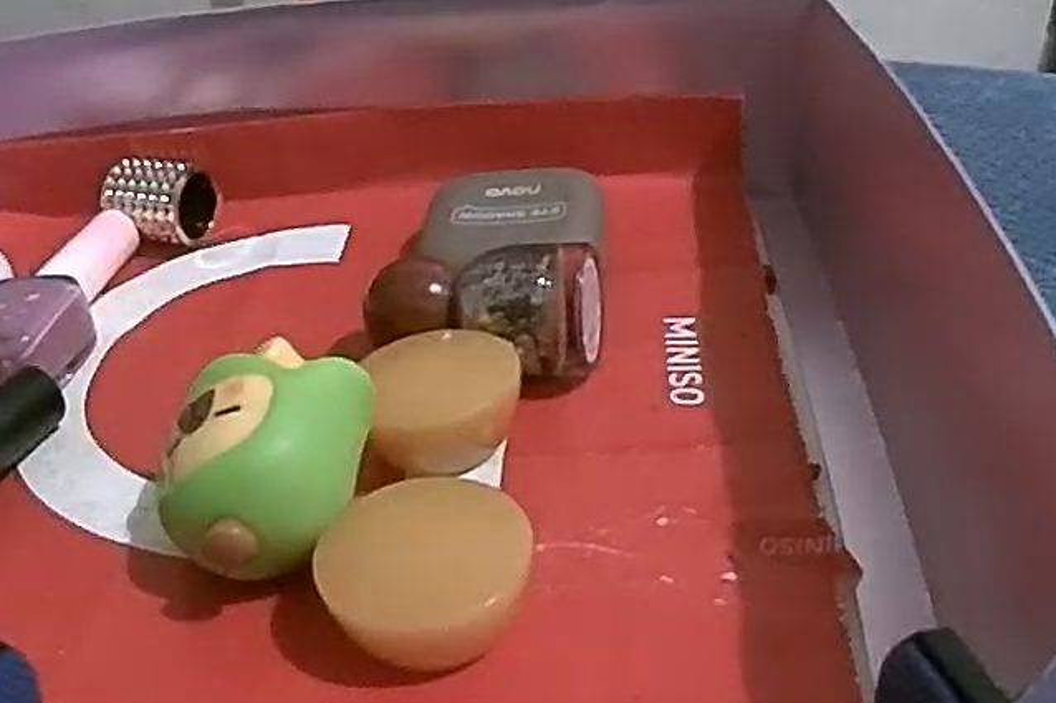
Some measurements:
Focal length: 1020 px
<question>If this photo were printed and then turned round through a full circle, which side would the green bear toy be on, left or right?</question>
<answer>left</answer>
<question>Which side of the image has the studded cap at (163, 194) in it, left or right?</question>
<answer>left</answer>
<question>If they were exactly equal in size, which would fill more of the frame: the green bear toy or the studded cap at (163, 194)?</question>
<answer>the green bear toy</answer>
